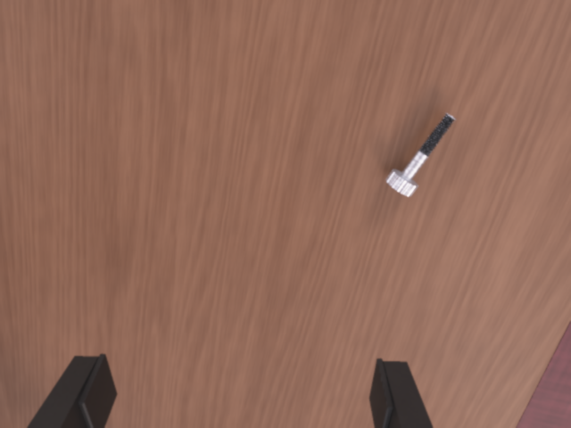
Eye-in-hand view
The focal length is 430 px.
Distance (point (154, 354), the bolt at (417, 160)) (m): 0.201
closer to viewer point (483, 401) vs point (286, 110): point (286, 110)
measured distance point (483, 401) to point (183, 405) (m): 0.189
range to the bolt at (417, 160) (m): 0.196
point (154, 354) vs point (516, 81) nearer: point (516, 81)
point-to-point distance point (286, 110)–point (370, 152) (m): 0.045
